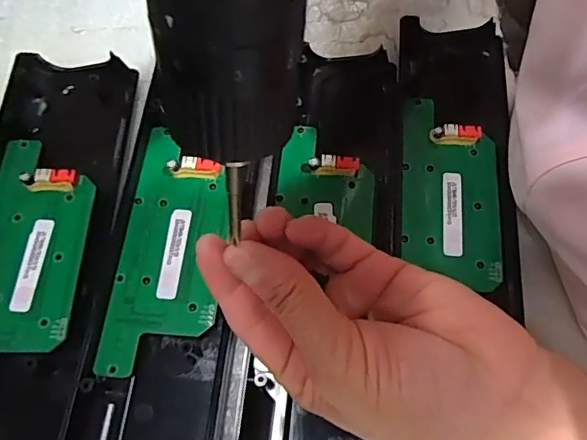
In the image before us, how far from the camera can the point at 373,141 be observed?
289 millimetres

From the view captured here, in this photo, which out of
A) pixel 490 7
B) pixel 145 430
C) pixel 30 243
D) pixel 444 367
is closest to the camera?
pixel 444 367

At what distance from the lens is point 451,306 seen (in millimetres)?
175

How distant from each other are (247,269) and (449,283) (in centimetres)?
7.7

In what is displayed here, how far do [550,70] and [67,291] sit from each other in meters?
0.245

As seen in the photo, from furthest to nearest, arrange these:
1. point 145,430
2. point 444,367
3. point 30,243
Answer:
1. point 30,243
2. point 145,430
3. point 444,367

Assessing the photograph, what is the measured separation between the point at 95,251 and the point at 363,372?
181mm

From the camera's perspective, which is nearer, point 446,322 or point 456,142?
point 446,322

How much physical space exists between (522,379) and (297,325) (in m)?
0.076

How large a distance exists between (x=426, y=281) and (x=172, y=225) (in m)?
0.145

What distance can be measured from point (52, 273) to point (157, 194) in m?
0.066

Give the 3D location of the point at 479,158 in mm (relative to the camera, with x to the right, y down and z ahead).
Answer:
(108, -35, 277)

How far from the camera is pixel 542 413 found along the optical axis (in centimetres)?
15.3

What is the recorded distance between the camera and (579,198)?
0.580ft

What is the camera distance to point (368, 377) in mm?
152

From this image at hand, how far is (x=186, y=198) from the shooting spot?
27.7cm

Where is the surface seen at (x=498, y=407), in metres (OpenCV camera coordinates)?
(0.065, 0.059, 0.152)

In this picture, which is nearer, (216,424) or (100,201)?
(216,424)

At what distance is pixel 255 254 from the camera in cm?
16.8

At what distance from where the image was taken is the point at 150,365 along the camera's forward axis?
0.252 m

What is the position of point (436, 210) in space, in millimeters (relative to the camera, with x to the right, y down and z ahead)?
(79, -6, 268)

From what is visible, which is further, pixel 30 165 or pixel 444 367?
pixel 30 165

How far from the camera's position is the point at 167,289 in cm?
25.8
